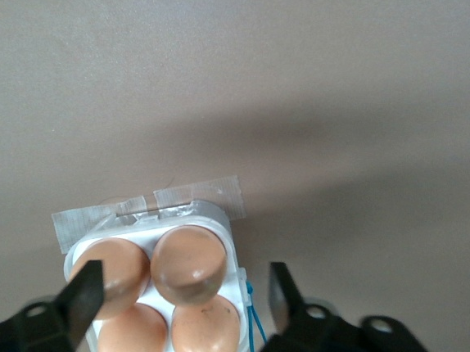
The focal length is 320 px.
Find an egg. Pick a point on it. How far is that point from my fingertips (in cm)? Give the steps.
Where the fingertips would meet: at (189, 272), depth ≈ 16.4 cm
Egg: at (188, 264), depth ≈ 17.0 cm
Ahead = object depth − fingertip depth = 17.0 − 16.4 = 0.6 cm
Right of the fingertips ≈ -0.1 cm
Down from the fingertips ≈ -0.2 cm
Straight-line distance = √(ahead² + right² + down²) = √(0.6² + (-0.1)² + (-0.2)²) = 0.6 cm
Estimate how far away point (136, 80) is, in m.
0.197
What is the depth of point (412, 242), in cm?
21.4
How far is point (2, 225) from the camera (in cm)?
22.2
